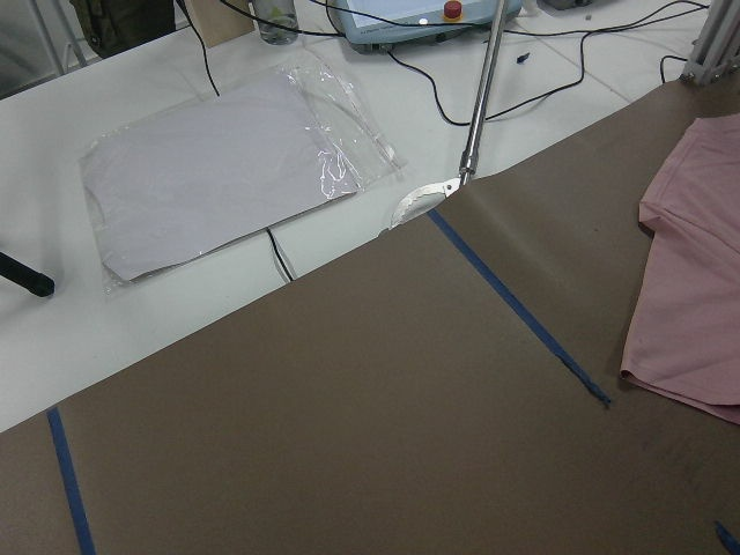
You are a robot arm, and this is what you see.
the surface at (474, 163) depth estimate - 0.711 metres
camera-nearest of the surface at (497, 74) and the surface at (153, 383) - The surface at (153, 383)
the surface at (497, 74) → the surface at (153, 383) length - 0.679 metres
